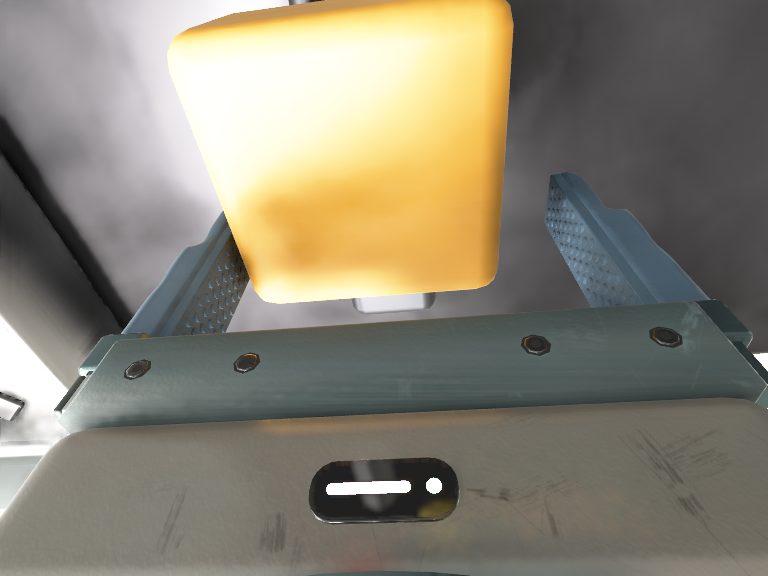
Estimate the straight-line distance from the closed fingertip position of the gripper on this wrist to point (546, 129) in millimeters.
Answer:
97

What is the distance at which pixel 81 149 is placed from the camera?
21.5 centimetres

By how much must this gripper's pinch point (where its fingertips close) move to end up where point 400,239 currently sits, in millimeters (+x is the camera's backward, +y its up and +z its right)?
(34, -14, 0)

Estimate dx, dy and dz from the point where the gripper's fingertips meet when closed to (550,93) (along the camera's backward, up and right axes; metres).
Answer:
(-0.032, 0.061, 0.071)

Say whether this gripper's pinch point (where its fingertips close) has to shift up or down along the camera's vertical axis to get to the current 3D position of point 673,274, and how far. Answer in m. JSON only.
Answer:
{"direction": "down", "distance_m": 0.026}

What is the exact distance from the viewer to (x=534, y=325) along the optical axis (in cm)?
7.4

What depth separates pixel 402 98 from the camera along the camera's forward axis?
102 mm

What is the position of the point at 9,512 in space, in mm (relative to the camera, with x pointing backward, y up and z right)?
(-57, -31, -51)

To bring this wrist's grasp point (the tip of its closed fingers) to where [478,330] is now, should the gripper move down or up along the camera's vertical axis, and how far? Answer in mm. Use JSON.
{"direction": "down", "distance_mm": 37}

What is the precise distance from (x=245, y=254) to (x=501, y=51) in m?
0.091

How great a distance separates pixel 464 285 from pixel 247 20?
9.4 cm

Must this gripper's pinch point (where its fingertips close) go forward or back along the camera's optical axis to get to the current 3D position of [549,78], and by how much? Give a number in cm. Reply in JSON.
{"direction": "forward", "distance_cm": 2.8}

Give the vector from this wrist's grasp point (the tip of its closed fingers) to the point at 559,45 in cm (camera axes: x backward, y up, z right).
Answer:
(-2.0, 7.6, 7.0)

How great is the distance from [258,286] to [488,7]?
0.333 ft

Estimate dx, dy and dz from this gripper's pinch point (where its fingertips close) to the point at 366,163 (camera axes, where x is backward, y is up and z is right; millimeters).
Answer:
(49, 4, -10)

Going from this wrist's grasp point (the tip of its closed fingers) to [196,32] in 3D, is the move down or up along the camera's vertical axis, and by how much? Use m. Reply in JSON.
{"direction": "up", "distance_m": 0.031}

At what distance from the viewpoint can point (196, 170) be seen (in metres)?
0.220

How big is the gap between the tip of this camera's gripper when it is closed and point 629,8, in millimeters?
129

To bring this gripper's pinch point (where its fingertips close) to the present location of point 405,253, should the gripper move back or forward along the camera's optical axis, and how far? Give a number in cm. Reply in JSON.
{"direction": "back", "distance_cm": 3.1}

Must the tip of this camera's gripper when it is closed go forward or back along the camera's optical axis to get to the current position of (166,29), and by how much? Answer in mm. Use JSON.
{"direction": "forward", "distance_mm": 20}
